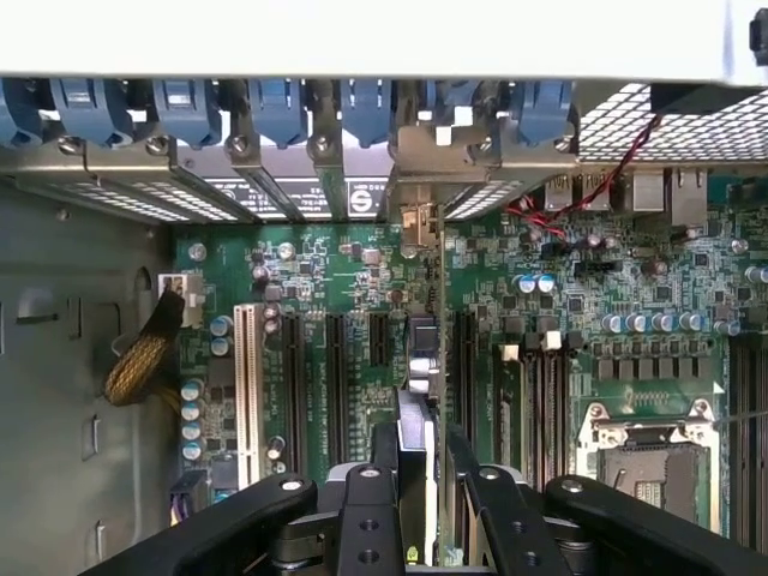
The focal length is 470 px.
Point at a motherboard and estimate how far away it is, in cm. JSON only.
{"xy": [593, 335], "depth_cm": 23.5}
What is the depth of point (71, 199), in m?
0.143
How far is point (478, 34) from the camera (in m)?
0.076
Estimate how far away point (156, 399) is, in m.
0.211
